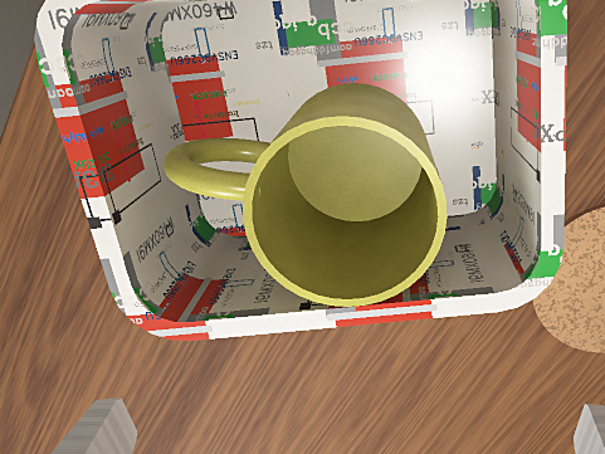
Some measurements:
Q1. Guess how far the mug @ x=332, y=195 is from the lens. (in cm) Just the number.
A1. 25.8

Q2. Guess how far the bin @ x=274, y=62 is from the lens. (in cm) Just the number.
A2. 24.2

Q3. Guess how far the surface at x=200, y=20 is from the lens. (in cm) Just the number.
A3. 24.0

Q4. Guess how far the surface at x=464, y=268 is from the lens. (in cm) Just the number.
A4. 20.5

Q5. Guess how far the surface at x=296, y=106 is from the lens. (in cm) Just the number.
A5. 24.8

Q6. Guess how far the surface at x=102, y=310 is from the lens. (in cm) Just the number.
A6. 30.7

